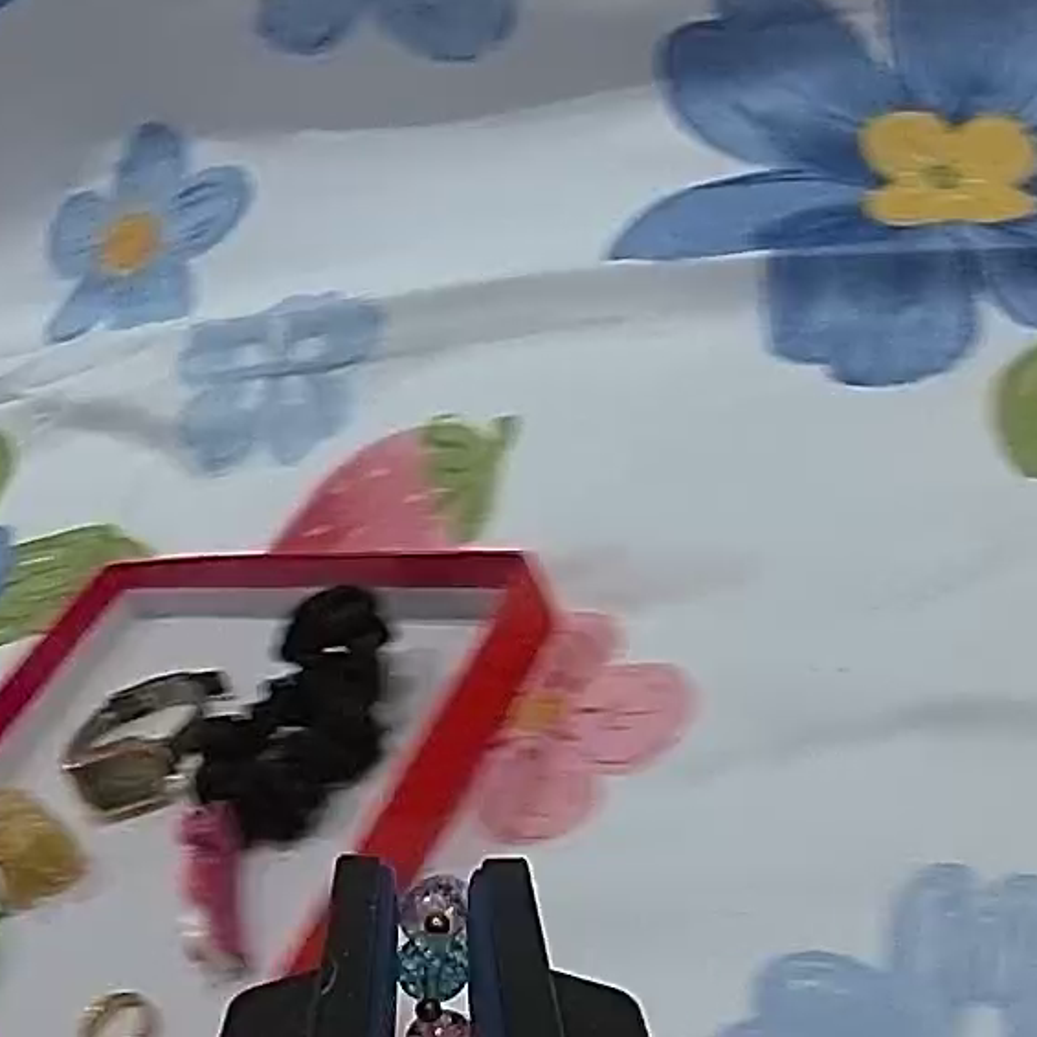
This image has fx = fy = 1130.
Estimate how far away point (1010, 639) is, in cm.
27.0
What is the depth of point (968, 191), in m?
0.401
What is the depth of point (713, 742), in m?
0.294
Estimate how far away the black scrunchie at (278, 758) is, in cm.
34.4
